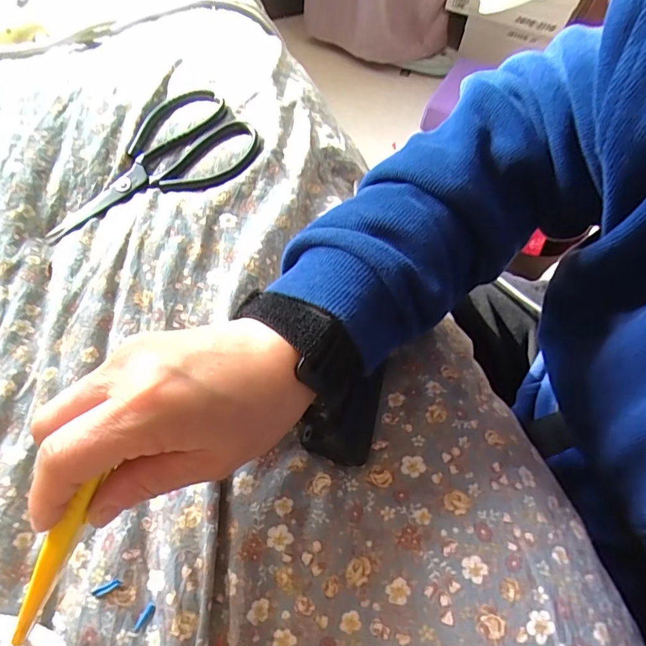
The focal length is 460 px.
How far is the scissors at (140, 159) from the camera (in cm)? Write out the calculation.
Edges: (47, 233), (254, 158)
Real size across the view ≈ 17.4 cm
Size in the image = √((254 - 47)² + (233 - 158)²) = 220 px
Depth = focal length × real size / size in the image = 460 × 17.4 / 220 = 36.4 cm
